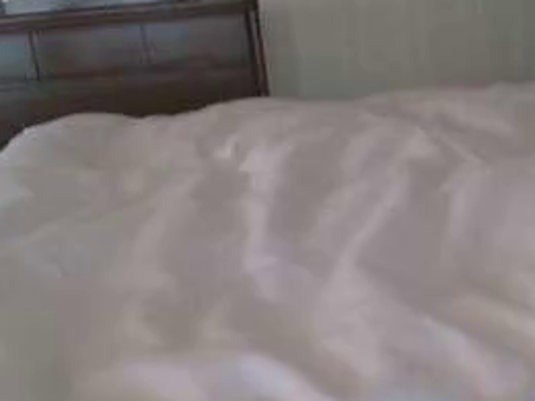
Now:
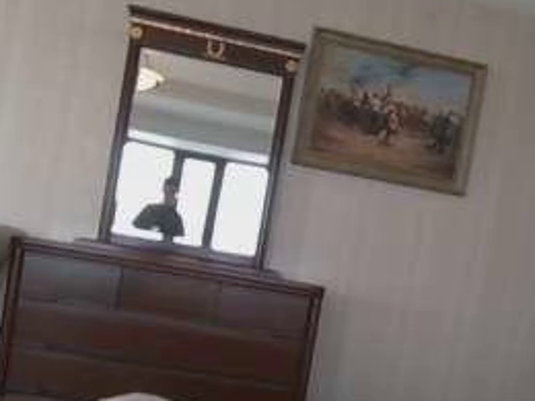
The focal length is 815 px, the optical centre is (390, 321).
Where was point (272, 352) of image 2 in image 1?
[223, 84]
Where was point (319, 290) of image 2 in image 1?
[252, 1]
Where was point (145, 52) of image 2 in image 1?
out of view
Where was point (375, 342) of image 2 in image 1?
[328, 51]
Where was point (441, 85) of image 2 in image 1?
out of view
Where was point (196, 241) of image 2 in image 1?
out of view
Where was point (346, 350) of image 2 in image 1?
[301, 68]
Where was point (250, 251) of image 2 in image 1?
out of view
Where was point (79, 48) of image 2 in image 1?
out of view
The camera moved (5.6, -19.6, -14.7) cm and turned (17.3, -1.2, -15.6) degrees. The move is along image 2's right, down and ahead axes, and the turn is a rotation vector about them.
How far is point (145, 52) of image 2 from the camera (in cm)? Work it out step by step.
Same point in image 1: out of view, so can't triangulate
Depth by eye ≈ 337.0 cm
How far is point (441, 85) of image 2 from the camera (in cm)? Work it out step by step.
Same point in image 1: out of view, so can't triangulate
Depth by eye ≈ 366.7 cm
